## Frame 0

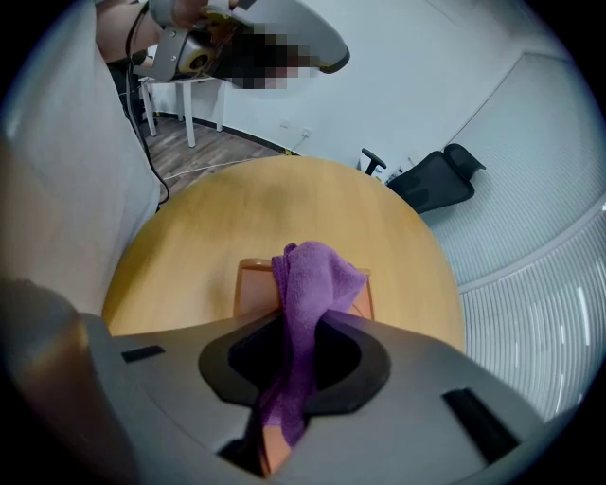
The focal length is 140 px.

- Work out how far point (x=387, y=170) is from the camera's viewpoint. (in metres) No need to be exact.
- Point (x=387, y=170) has a depth from the camera of 1.44m.
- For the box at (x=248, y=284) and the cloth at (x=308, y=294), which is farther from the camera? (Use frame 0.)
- Checking the box at (x=248, y=284) against the cloth at (x=308, y=294), the farther from the camera turns out to be the box.
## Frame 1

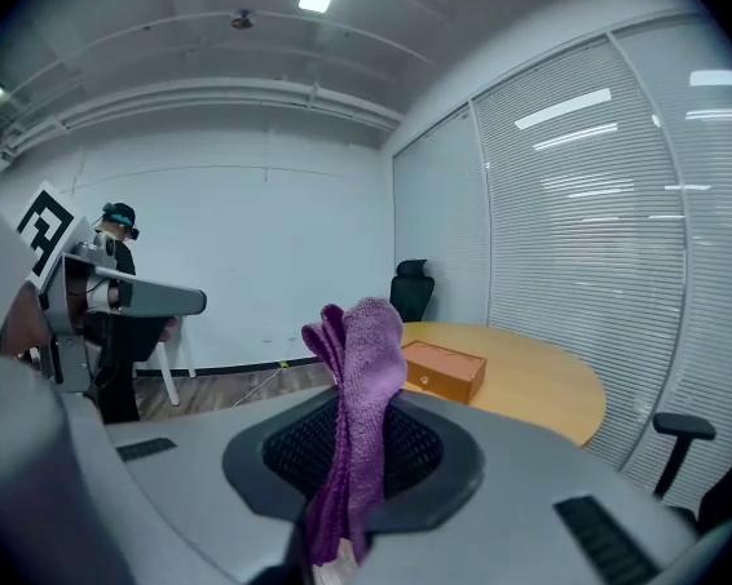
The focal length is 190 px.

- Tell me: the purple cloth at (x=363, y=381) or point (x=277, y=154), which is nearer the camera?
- When the purple cloth at (x=363, y=381) and point (x=277, y=154) are compared by distance to the camera, the closer is the purple cloth at (x=363, y=381).
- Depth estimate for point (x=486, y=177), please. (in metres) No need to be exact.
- From where the picture was taken, point (x=486, y=177) is about 1.12m away.
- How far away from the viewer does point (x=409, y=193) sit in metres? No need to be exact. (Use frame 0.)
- The depth of point (x=409, y=193) is 0.88m.
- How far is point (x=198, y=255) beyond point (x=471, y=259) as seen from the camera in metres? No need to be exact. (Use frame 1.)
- Measured from the camera, point (x=198, y=255) sits behind point (x=471, y=259) by 0.22m.
